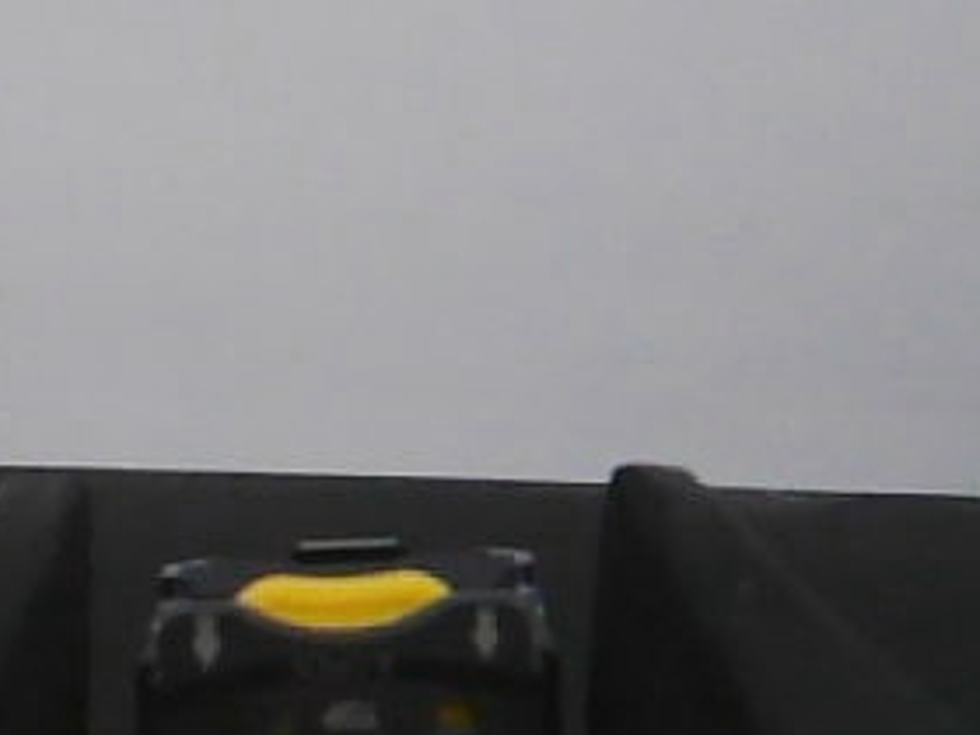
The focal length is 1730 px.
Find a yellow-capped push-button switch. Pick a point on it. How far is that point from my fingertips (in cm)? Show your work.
Where the fingertips would meet: pixel (349, 600), depth ≈ 12.0 cm
Yellow-capped push-button switch: pixel (302, 600), depth ≈ 9.9 cm
Forward = object depth - fingertip depth = 9.9 - 12.0 = -2.1 cm
Right of the fingertips ≈ -0.3 cm
Down from the fingertips ≈ -0.5 cm
Straight-line distance = √(forward² + right² + down²) = √((-2.1)² + (-0.3)² + (-0.5)²) = 2.2 cm
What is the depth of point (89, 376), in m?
0.95
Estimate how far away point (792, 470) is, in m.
0.95
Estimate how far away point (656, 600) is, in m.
0.11
